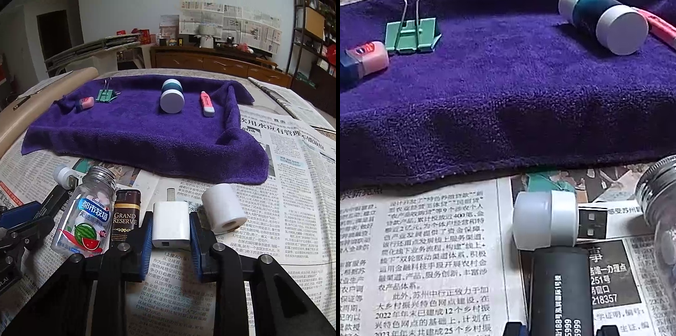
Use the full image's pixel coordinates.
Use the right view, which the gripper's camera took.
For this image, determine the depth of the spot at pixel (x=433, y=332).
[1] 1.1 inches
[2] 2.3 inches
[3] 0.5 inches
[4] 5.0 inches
[4]
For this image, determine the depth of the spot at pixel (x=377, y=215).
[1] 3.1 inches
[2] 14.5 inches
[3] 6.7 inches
[3]
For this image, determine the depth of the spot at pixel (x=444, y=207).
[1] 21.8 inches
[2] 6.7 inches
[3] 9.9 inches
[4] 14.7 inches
[2]
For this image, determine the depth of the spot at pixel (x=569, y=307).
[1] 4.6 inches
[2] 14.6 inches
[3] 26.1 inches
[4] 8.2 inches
[1]
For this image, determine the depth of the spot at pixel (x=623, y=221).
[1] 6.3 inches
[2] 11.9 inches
[1]
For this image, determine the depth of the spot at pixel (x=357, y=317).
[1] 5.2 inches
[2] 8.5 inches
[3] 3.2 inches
[1]
